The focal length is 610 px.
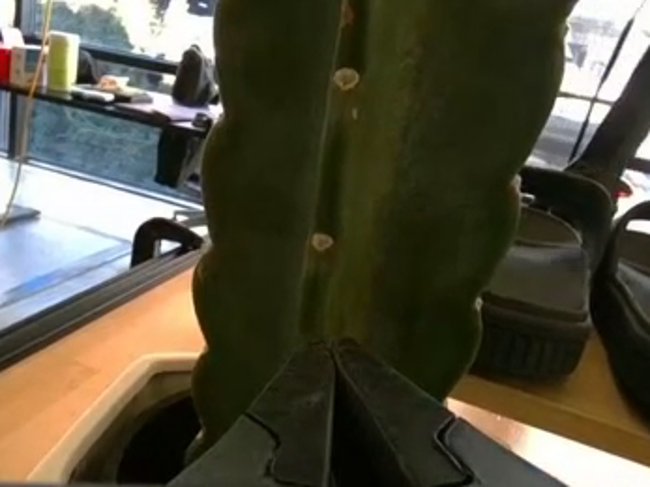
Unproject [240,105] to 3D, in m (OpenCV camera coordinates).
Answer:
(-0.016, -0.026, 0.115)

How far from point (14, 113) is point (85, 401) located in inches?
149.83

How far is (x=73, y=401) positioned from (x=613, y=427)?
312 mm

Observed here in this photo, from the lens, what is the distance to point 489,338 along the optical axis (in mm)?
214

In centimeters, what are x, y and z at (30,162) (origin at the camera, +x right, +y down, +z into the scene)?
(-200.7, -55.8, 392.8)

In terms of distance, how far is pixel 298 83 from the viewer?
0.368 feet

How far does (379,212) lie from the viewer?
12.0 centimetres

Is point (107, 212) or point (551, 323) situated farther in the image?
point (107, 212)

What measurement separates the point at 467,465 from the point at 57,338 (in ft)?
1.465

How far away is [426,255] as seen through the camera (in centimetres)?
12.2

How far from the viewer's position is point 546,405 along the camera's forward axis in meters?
0.213

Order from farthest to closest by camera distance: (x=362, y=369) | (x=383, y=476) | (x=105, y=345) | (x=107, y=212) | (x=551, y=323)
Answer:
(x=107, y=212), (x=105, y=345), (x=551, y=323), (x=362, y=369), (x=383, y=476)

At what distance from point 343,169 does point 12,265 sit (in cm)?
286.0

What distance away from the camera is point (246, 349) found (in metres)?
0.133

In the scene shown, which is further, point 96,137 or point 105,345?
point 96,137

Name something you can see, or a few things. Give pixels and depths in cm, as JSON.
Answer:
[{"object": "cactus", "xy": [381, 124], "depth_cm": 11.5}]

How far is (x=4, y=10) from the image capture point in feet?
12.315

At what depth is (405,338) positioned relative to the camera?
0.128 metres
